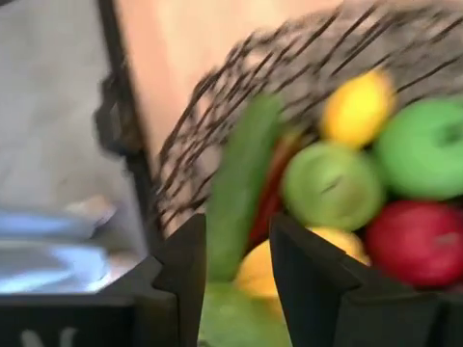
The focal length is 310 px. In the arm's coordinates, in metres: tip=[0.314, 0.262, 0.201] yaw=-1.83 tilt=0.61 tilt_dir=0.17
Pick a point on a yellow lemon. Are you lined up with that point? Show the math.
Yellow lemon: at (359, 107)
Going straight down, the gripper lands at: (280, 229)
Gap right in the picture ≈ 0.070 m
Gap up in the picture ≈ 0.095 m
Picture right, in the arm's axes = (cos(yaw), sin(yaw)) = (cos(-1.83), sin(-1.83)) = (-0.256, -0.967)
Picture up, in the arm's axes = (-sin(yaw), cos(yaw)) = (0.967, -0.256)
Move = gap right × picture right + gap up × picture up = 0.070 × (-0.256, -0.967) + 0.095 × (0.967, -0.256) = (0.074, -0.092) m
New position = tip + move = (0.314, 0.262) + (0.074, -0.092) = (0.388, 0.170) m
Length of the move = √(0.074² + (-0.092)²) = 0.118 m
Lined up (within 0.02 m)? 0.118 ≥ 0.02, so no
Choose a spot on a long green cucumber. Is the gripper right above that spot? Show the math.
Long green cucumber: at (238, 179)
Going straight down, the gripper lands at: (280, 229)
Gap right in the picture ≈ -0.026 m
Gap up in the picture ≈ 0.038 m
Picture right, in the arm's axes = (cos(yaw), sin(yaw)) = (cos(-1.83), sin(-1.83)) = (-0.256, -0.967)
Picture up, in the arm's axes = (-sin(yaw), cos(yaw)) = (0.967, -0.256)
Move = gap right × picture right + gap up × picture up = -0.026 × (-0.256, -0.967) + 0.038 × (0.967, -0.256) = (0.043, 0.015) m
New position = tip + move = (0.314, 0.262) + (0.043, 0.015) = (0.357, 0.277) m
Length of the move = √(0.043² + 0.015²) = 0.046 m
Lined up (within 0.02 m)? 0.046 ≥ 0.02, so no
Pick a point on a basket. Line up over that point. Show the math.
Basket: at (445, 46)
Going straight down, the gripper lands at: (280, 229)
Gap right in the picture ≈ 0.166 m
Gap up in the picture ≈ 0.175 m
Picture right, in the arm's axes = (cos(yaw), sin(yaw)) = (cos(-1.83), sin(-1.83)) = (-0.256, -0.967)
Picture up, in the arm's axes = (-sin(yaw), cos(yaw)) = (0.967, -0.256)
Move = gap right × picture right + gap up × picture up = 0.166 × (-0.256, -0.967) + 0.175 × (0.967, -0.256) = (0.127, -0.205) m
New position = tip + move = (0.314, 0.262) + (0.127, -0.205) = (0.441, 0.057) m
Length of the move = √(0.127² + (-0.205)²) = 0.241 m
Lined up already (within 0.02 m)? 0.241 ≥ 0.02, so no
